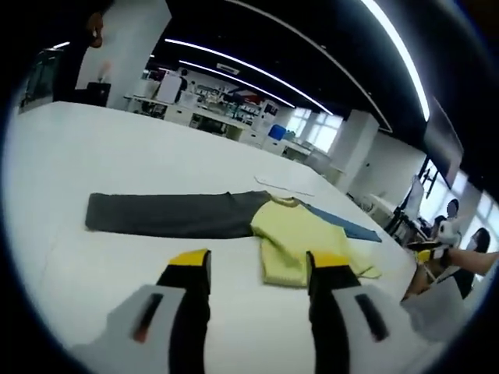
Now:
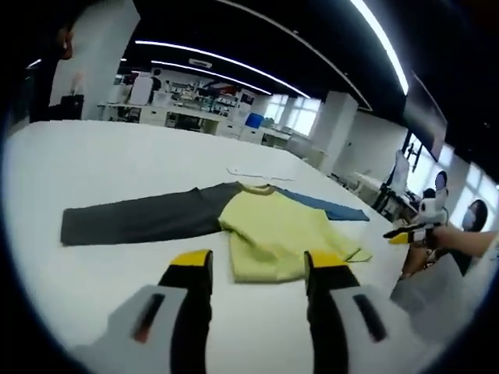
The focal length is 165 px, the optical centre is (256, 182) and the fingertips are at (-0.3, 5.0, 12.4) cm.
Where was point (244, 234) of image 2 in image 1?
[275, 241]
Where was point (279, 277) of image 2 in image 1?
[304, 282]
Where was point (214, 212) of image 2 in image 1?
[247, 217]
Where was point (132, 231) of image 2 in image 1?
[161, 225]
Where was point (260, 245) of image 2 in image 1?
[288, 252]
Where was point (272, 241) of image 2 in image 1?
[298, 249]
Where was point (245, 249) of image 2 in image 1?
[276, 255]
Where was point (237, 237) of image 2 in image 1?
[268, 243]
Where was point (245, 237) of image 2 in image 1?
[275, 243]
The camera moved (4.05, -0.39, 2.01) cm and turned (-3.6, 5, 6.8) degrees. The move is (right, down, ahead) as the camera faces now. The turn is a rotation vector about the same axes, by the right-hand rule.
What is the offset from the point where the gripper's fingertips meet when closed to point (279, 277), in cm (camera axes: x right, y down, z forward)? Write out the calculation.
In image 1: (304, 282)
Lens distortion: too large to triangulate
Depth by eye ≈ 22.4 cm
Right of the camera ≈ 3.6 cm
Down from the camera ≈ 14.8 cm
From the fingertips = (right, down, depth) - fingertips = (3.6, 14.8, 22.4) - (-0.3, 5.0, 12.4) = (3.9, 9.8, 10.0) cm
If I closed now, would that point be between the fingertips? no
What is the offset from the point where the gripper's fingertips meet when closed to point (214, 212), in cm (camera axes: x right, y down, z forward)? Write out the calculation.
In image 1: (247, 217)
Lens distortion: small
Corrected for the turn = (247, 217) rotated by (3.6, -5, -6.8) degrees = (236, 208)
Parallax in x = 236 - 214 = 22 px
Pixels from centre = 236 - 256 = -20 px
Depth = (focal length * move right - pixels from centre * move ahead) / parallax = (165 * 4.05 - (-20) * 2.01) / 22 = (668.25 - (-40.2)) / 22 = 708.45 / 22 = 32.2 cm
Right of the camera ≈ -8.5 cm
Down from the camera ≈ 5.9 cm
From the fingertips = (right, down, depth) - fingertips = (-8.5, 5.9, 32.2) - (-0.3, 5.0, 12.4) = (-8.2, 0.9, 19.8) cm
If I closed now, would that point be between the fingertips? no
